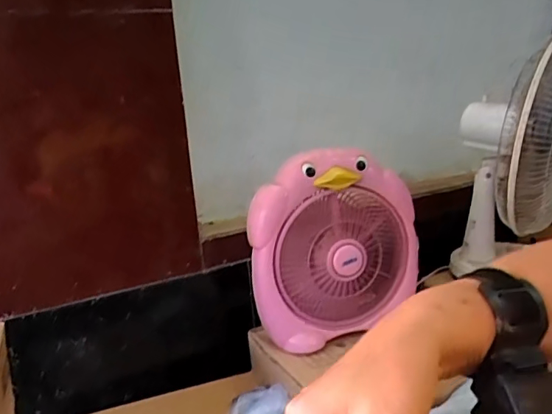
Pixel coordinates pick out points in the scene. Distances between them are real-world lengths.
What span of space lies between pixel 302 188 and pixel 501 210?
0.38 metres

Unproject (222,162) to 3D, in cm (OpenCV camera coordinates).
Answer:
(-11.6, -9.8, 111.1)

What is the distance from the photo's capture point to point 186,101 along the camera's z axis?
981mm

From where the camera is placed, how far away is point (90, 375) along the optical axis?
948 millimetres

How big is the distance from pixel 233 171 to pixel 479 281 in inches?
33.80

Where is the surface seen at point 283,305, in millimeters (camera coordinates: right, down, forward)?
(13, 176, 906)

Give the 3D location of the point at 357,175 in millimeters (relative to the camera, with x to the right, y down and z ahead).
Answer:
(143, -55, 884)

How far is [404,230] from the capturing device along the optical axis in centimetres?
91.7

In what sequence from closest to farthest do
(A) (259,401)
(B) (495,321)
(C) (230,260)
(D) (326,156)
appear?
(B) (495,321)
(A) (259,401)
(D) (326,156)
(C) (230,260)

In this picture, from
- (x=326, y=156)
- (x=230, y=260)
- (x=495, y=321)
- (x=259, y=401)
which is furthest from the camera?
(x=230, y=260)

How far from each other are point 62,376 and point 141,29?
2.115ft

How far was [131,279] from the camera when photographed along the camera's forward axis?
3.111ft

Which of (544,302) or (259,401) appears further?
(259,401)

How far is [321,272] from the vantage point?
886 millimetres

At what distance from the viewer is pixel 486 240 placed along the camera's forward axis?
108.7 cm

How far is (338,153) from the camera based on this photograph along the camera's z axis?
906 mm

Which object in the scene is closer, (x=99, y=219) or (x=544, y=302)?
(x=544, y=302)

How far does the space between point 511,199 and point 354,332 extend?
1.208ft

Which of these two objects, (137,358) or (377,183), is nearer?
(377,183)

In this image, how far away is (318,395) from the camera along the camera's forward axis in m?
0.26

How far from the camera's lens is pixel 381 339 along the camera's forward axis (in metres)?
0.28

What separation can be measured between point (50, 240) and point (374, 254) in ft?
1.88

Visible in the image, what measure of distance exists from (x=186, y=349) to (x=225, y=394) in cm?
13.7
